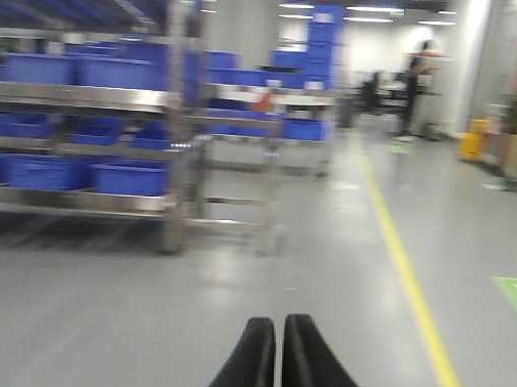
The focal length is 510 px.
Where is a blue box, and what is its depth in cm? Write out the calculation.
Position in the image: (136, 178)
Edge pixels: (92, 176), (165, 179)
Size in the image = √((165 - 92)² + (179 - 176)²) = 73 px
Actual size ≈ 37.3 cm
Depth = focal length × actual size / size in the image = 510 × 37.3 / 73 = 260.6 cm
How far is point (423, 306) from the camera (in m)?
2.364
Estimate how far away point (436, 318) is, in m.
2.250
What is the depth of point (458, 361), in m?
1.907
